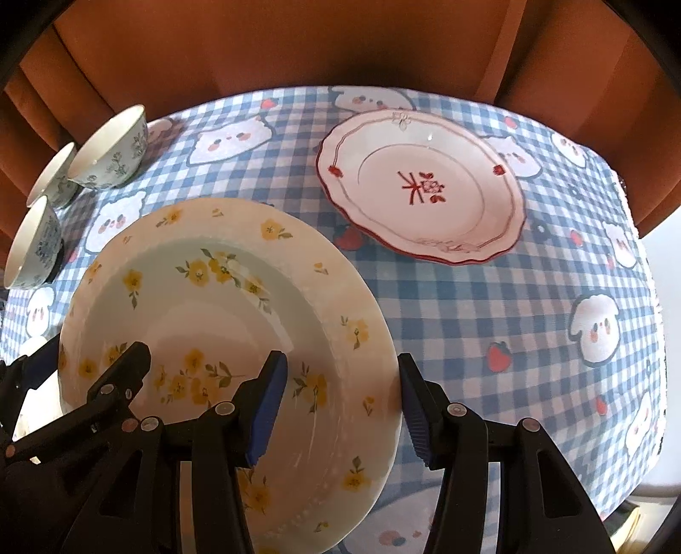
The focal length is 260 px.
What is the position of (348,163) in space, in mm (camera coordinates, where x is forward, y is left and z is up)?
(198, -8, 106)

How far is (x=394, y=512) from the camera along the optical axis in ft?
0.416

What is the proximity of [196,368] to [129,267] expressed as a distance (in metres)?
0.074

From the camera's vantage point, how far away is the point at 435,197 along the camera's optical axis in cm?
20.3

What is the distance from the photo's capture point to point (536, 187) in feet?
0.745

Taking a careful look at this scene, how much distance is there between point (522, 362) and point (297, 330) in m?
0.169

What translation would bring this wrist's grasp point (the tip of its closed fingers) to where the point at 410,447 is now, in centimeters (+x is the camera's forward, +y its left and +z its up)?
(1.4, -4.5, -6.3)

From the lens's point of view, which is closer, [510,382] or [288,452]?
[288,452]

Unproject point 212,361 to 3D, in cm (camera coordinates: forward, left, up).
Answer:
(12.9, 6.9, -3.8)

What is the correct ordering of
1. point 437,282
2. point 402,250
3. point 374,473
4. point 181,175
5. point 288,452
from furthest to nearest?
point 181,175, point 437,282, point 402,250, point 288,452, point 374,473

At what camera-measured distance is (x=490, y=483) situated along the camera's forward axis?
12.9 centimetres

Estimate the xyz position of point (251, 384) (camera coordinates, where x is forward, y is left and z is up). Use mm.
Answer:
(92, 33, -35)

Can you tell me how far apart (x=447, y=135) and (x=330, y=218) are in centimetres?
15.0

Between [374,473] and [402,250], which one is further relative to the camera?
[402,250]

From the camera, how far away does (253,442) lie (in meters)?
0.068

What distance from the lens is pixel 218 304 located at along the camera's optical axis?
13.6 cm

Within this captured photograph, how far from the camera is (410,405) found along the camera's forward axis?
0.091 meters

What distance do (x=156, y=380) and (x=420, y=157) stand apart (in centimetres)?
27.8

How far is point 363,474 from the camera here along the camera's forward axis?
0.304ft

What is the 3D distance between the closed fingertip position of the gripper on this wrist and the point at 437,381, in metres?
0.075

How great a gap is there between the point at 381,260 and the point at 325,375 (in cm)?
10.4

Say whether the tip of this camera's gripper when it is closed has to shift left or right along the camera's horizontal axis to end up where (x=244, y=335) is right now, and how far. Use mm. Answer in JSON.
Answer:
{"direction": "left", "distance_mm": 51}

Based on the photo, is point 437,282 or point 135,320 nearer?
point 135,320

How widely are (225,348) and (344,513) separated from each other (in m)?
0.103

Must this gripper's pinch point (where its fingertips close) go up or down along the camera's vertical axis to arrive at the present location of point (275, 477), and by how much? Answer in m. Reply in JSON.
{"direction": "down", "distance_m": 0.058}

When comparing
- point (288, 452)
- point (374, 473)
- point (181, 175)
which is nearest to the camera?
point (374, 473)

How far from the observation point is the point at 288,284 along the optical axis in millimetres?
121
